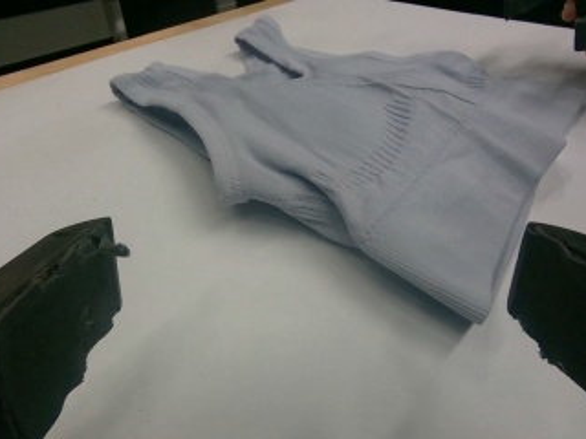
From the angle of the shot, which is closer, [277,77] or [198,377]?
[198,377]

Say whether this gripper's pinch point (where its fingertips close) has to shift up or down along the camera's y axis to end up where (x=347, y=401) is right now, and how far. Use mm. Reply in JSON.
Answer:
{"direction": "down", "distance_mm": 61}

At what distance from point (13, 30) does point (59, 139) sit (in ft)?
5.14

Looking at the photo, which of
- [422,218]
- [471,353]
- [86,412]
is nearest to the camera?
[86,412]

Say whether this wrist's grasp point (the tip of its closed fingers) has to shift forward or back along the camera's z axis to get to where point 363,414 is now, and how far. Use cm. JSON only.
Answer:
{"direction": "forward", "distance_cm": 3.3}

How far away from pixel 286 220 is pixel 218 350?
0.09 m

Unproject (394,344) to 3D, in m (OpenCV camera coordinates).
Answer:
(0.043, 0.053, 0.169)

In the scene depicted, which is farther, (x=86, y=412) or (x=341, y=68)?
(x=341, y=68)

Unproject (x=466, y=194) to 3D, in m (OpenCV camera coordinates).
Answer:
(0.096, -0.014, 0.226)

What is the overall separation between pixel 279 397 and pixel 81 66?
16.24 inches

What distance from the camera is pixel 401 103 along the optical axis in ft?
0.85

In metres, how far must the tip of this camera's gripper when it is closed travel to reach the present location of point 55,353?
0.07

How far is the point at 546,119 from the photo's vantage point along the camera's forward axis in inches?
12.34

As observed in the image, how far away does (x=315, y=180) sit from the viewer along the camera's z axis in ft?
0.65

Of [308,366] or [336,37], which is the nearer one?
[308,366]

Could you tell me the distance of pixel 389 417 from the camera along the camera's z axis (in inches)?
5.73

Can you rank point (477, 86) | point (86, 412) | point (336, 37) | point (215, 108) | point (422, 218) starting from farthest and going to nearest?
point (336, 37) > point (477, 86) > point (215, 108) > point (422, 218) > point (86, 412)

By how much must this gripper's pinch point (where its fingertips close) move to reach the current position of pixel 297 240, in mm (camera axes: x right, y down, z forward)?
(-3, 4, 103)

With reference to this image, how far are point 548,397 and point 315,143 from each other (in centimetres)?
15.9

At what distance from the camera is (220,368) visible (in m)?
0.16

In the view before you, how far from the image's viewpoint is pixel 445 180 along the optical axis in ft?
0.74

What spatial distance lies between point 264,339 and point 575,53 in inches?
19.08

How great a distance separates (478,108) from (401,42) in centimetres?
25.5

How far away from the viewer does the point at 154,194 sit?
246 mm

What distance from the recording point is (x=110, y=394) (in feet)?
0.49

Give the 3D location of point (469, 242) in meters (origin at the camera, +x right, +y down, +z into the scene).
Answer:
(0.088, 0.011, 0.203)

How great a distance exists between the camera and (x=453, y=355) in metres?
0.17
